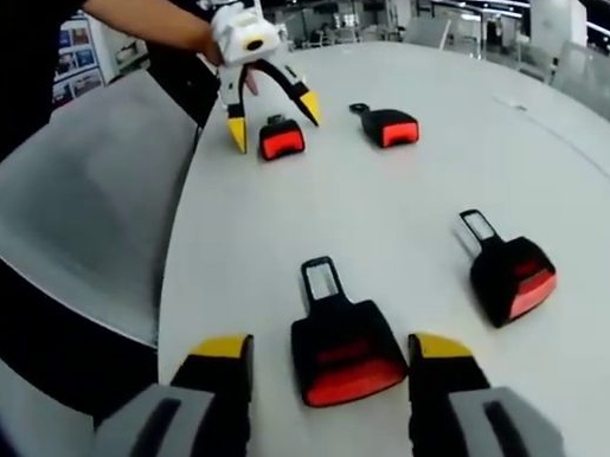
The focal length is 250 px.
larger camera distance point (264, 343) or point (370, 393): point (264, 343)
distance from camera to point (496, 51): 331 cm
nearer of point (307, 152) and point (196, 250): point (196, 250)
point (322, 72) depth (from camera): 65 cm
